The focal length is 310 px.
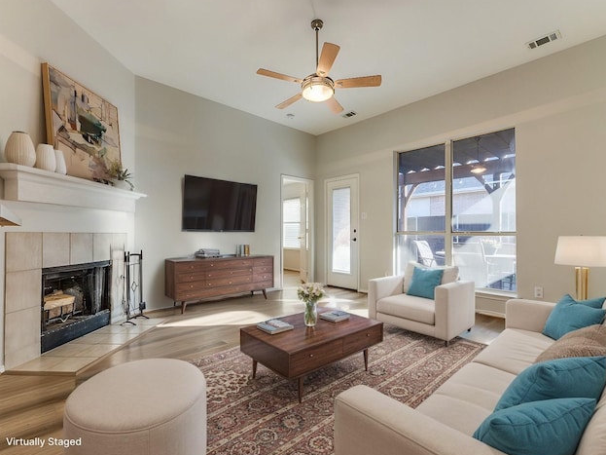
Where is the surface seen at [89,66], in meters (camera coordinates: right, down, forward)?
(-2.35, -1.77, 3.38)

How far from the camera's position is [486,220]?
4242 millimetres

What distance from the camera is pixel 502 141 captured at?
13.5 feet

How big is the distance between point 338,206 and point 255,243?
1.85m

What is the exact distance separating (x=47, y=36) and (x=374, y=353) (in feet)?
13.9

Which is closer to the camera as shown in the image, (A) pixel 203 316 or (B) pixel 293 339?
(B) pixel 293 339

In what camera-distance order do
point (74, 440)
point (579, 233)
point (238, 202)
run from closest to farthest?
point (74, 440) → point (579, 233) → point (238, 202)

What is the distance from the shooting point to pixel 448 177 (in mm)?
4607

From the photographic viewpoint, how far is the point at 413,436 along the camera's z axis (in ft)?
2.99

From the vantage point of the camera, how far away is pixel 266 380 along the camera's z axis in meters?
2.38

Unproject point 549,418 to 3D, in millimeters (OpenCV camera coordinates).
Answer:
(659, 511, 816)

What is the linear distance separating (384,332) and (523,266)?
2.04 meters

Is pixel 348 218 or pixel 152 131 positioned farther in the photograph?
pixel 348 218

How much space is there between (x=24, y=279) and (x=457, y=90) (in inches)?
218

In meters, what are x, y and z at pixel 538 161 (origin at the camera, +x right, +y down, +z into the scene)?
(2.90, -0.81, 3.75)

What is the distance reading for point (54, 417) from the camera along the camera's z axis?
1.91 metres

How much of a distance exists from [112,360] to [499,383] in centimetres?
299

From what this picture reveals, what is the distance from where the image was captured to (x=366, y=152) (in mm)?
5645

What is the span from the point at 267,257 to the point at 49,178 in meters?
3.15

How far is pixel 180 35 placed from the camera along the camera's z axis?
3.32 meters

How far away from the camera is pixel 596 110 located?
11.1 ft

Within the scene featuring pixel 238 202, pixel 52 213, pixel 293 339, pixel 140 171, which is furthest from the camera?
pixel 238 202

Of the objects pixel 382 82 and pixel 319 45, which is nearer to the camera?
pixel 319 45
